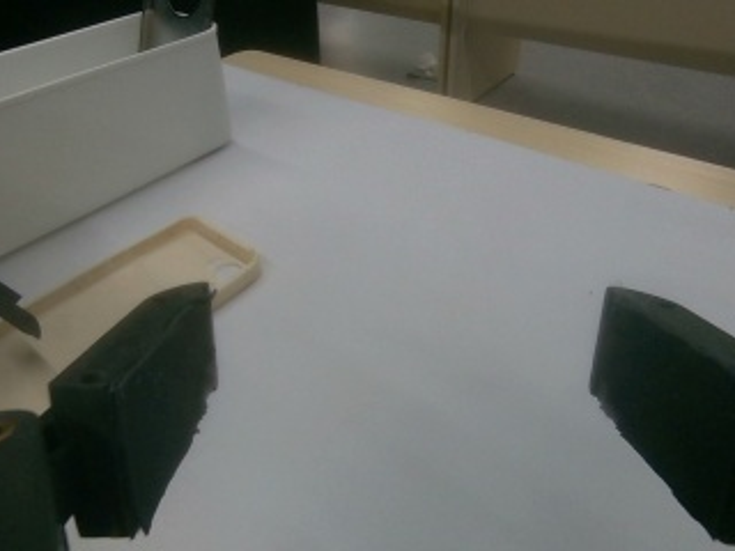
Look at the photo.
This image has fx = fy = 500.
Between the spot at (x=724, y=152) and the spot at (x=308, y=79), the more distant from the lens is the spot at (x=724, y=152).
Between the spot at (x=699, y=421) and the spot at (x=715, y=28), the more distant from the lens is the spot at (x=715, y=28).
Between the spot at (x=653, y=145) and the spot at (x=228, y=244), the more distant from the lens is the spot at (x=653, y=145).
